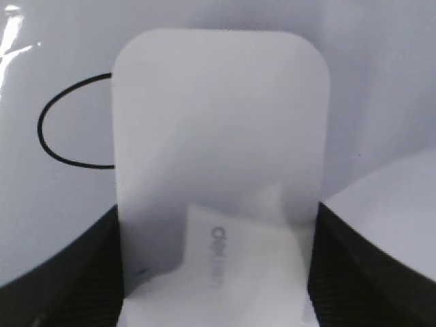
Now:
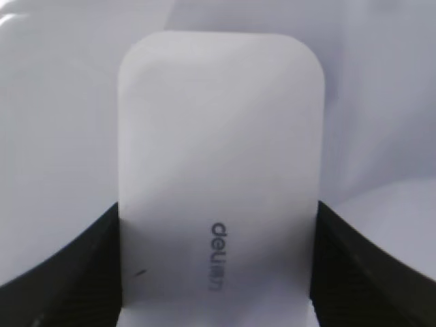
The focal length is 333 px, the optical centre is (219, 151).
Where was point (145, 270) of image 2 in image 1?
moved
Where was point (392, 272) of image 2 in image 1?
on the gripper
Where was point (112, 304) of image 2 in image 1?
on the gripper
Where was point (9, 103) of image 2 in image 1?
out of view
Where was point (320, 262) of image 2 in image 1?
on the gripper
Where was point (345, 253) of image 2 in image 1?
on the gripper
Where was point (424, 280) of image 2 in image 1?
on the gripper
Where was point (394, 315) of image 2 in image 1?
on the gripper
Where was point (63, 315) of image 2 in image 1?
on the gripper
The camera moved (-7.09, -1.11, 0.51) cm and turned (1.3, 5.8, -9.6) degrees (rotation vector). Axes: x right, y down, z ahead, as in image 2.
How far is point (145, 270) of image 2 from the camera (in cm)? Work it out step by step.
In image 1: it moved, so can't triangulate
Depth by eye ≈ 10.2 cm
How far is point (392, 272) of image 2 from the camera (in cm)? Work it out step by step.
In image 1: it moves with the camera, so can't triangulate
Depth by eye ≈ 7.6 cm
